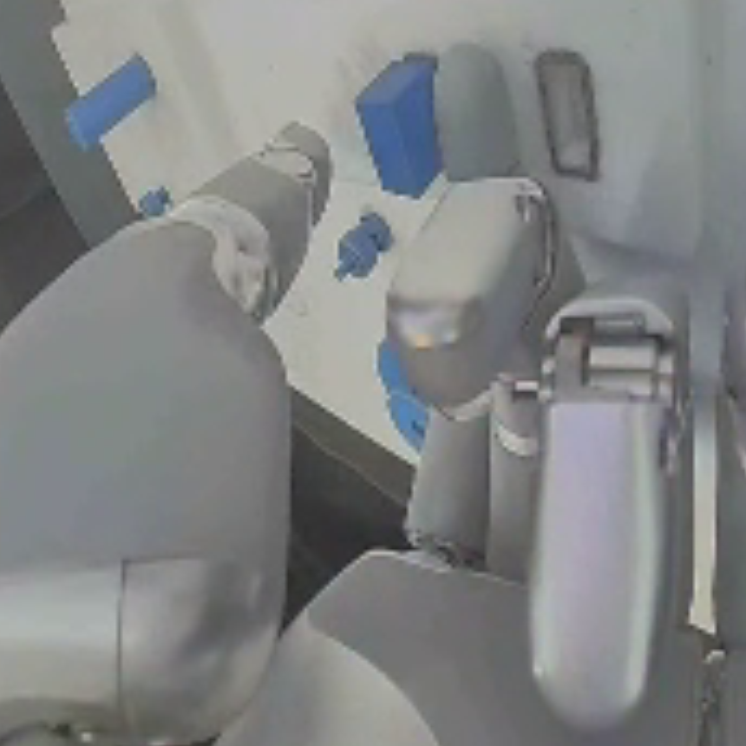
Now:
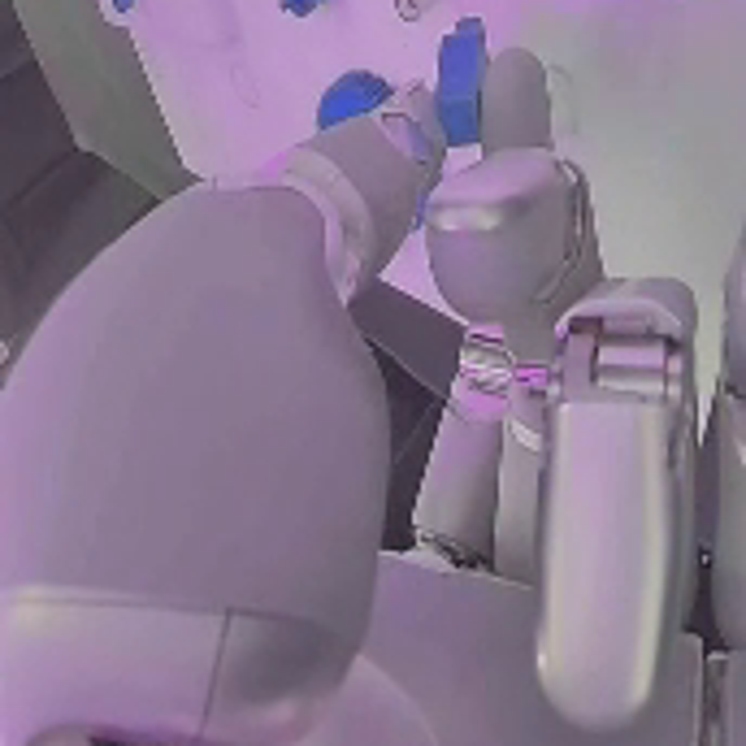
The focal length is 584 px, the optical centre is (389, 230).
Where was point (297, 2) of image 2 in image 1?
[353, 266]
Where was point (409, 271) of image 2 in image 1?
hidden
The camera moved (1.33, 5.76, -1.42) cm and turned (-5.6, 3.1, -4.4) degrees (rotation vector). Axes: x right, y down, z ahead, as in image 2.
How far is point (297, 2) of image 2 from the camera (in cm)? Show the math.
Match in image 1: (353, 266)
Lens distortion: too large to triangulate
Depth by eye ≈ 20.3 cm
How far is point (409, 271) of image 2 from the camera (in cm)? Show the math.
Match in image 1: hidden, so can't triangulate
Depth by eye ≈ 28.0 cm
